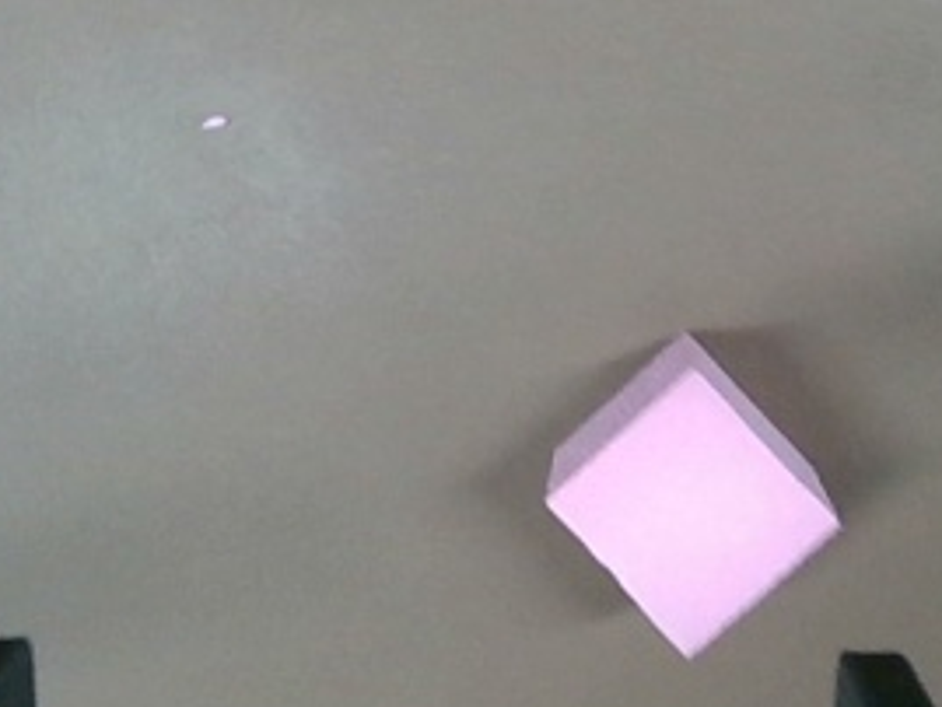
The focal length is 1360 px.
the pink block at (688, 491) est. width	0.07 metres
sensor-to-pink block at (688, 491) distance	0.39 metres
